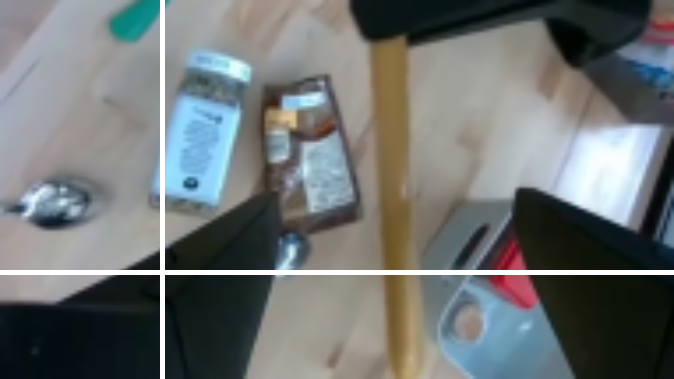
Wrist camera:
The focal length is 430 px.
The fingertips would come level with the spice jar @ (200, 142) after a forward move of 0.162 m.
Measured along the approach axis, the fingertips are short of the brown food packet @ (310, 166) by 0.212 m.
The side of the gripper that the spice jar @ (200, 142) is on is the left.
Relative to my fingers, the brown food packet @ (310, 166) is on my left.
